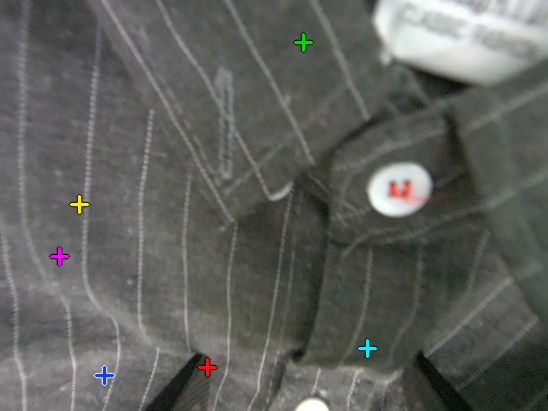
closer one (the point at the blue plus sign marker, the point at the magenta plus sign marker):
The point at the magenta plus sign marker
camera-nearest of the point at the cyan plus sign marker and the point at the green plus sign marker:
The point at the green plus sign marker
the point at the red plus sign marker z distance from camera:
3.6 inches
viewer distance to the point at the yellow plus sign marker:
3.6 inches
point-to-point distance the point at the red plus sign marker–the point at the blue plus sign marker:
2.1 inches
